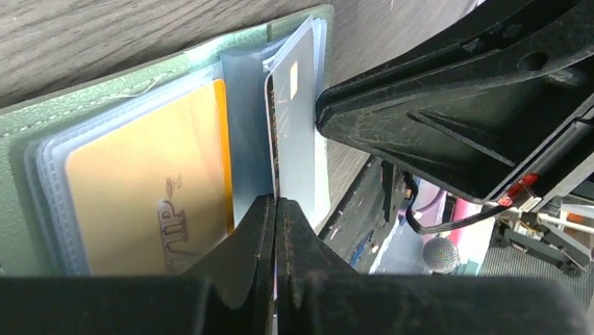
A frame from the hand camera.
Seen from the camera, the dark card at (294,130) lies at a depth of 16 cm.
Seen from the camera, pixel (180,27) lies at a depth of 12 cm.
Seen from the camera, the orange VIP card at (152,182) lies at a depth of 11 cm.
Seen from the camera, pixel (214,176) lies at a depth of 13 cm.
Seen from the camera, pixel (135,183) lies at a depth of 10 cm.
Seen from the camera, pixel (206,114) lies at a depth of 12 cm.
